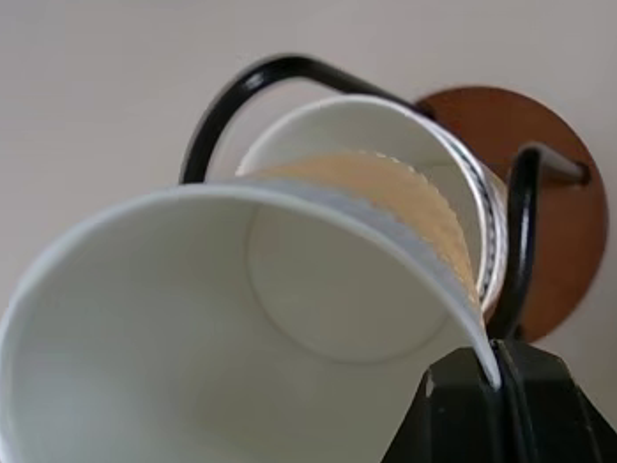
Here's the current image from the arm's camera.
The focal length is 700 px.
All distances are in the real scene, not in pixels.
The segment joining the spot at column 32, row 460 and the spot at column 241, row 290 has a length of 0.060m.
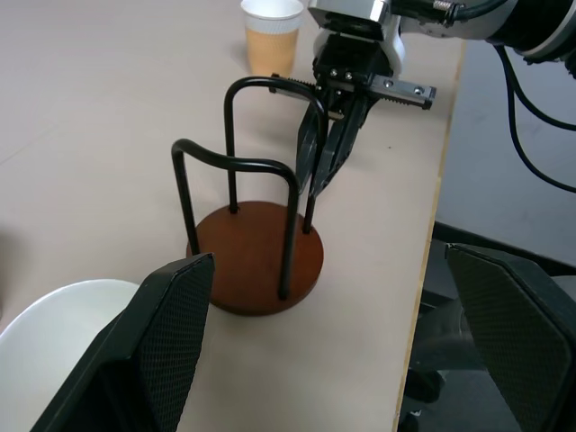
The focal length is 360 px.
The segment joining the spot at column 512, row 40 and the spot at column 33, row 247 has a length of 0.413m.
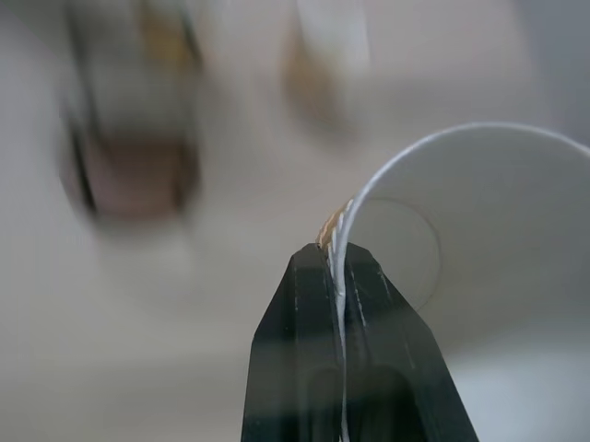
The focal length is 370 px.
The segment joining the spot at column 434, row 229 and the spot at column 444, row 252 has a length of 0.012m.
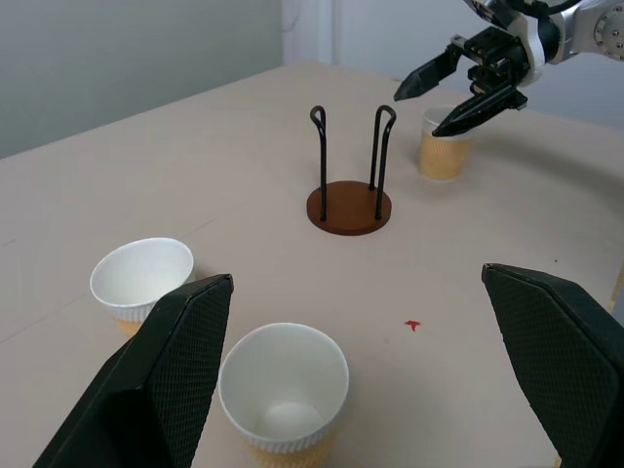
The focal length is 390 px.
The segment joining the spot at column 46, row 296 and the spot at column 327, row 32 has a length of 0.861m.
